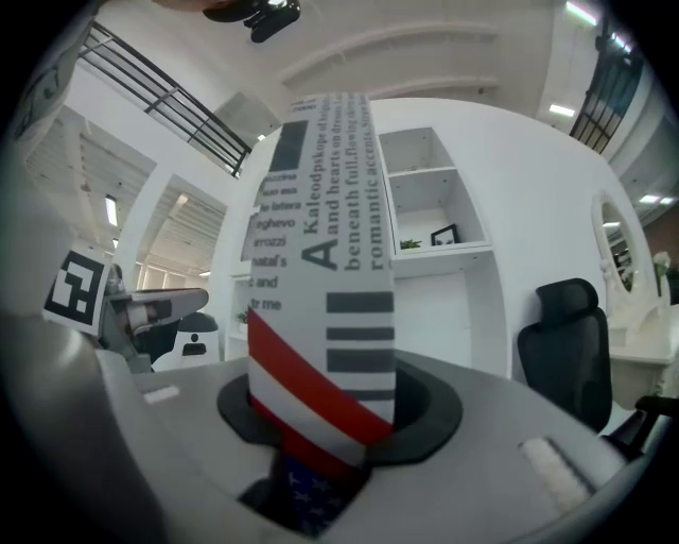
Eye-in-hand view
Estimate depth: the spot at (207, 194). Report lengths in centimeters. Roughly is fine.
146cm.
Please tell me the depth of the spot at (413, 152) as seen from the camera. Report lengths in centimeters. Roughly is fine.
68cm.
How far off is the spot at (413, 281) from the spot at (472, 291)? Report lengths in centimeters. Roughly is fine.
24cm.
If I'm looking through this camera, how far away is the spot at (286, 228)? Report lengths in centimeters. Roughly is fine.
7cm.
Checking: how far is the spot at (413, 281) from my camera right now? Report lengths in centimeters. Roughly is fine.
63cm.
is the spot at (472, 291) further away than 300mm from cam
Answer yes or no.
Yes.
